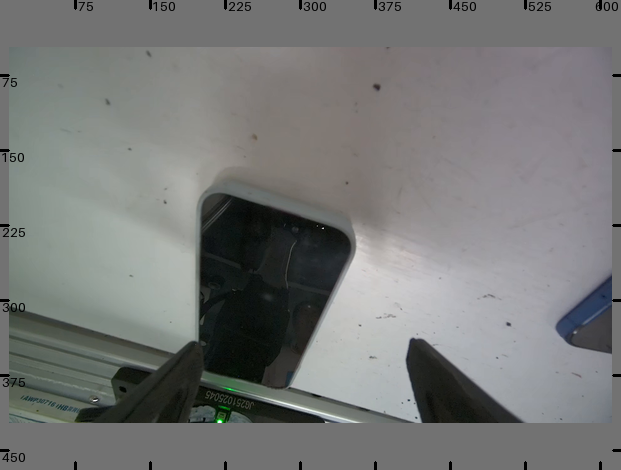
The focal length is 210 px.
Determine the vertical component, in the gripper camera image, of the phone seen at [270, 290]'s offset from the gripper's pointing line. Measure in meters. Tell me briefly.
0.009 m up.
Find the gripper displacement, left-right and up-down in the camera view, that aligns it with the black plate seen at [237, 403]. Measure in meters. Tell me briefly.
Approximately 0.063 m left and 0.137 m down.
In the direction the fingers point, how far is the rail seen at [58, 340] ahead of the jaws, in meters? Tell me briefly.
Looks like 0.061 m.
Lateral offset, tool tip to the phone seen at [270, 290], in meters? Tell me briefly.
Best guess: 0.019 m left.
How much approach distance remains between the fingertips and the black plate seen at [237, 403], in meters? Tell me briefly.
Roughly 0.050 m.
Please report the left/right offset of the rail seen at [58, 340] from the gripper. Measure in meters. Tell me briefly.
Best guess: 0.206 m left.
